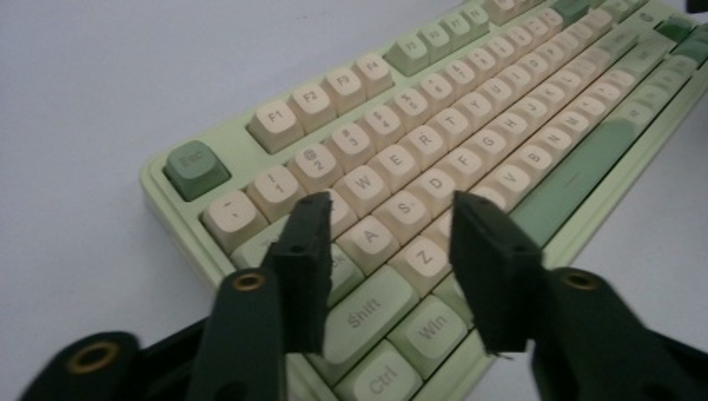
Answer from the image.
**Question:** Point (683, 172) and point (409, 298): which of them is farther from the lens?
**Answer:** point (683, 172)

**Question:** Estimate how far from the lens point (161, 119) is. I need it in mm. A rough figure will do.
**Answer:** 198

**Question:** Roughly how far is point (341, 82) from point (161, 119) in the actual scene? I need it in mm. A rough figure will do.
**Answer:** 105

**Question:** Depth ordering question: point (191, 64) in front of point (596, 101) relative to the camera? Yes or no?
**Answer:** no

